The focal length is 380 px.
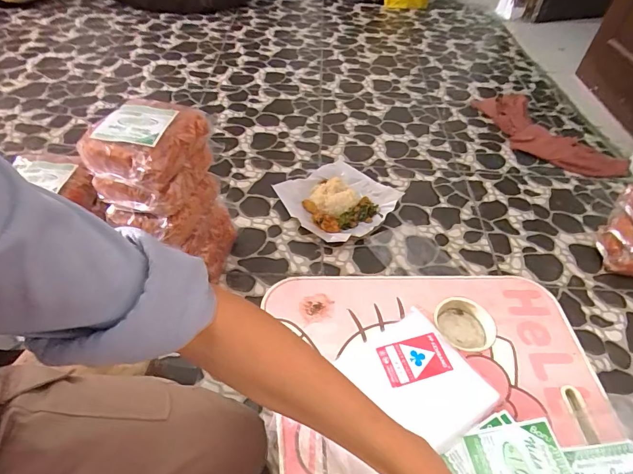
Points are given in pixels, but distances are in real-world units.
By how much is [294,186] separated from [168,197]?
1.321 ft

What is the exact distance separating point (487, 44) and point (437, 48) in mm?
201

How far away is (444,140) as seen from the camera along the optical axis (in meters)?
1.12

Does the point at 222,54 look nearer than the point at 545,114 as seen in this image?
No

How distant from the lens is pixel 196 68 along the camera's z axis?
1.24 meters

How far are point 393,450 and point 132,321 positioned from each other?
0.663ft

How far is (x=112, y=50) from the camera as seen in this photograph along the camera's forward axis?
49.28 inches

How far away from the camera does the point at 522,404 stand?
0.41m

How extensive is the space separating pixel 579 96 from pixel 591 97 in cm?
3.9

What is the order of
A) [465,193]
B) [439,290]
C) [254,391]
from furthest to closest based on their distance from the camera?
[465,193] → [439,290] → [254,391]

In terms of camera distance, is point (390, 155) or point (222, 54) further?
point (222, 54)

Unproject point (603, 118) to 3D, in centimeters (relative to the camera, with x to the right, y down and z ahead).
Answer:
(92.1, -38.2, 118.3)

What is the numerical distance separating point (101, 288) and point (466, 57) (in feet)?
5.04

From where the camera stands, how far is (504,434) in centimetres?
37.6

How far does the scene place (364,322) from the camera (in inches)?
18.56

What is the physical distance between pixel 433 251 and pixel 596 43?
1.05 meters

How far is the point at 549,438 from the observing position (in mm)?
366

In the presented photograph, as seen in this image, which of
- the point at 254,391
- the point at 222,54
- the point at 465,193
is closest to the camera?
the point at 254,391

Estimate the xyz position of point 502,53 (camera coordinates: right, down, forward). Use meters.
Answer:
(0.715, -0.704, 1.434)

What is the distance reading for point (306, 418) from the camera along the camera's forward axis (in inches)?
11.46

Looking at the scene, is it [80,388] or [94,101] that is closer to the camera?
[80,388]

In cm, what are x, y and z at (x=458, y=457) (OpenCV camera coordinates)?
(14.2, 21.9, 36.9)

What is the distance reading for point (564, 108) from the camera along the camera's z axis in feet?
4.04
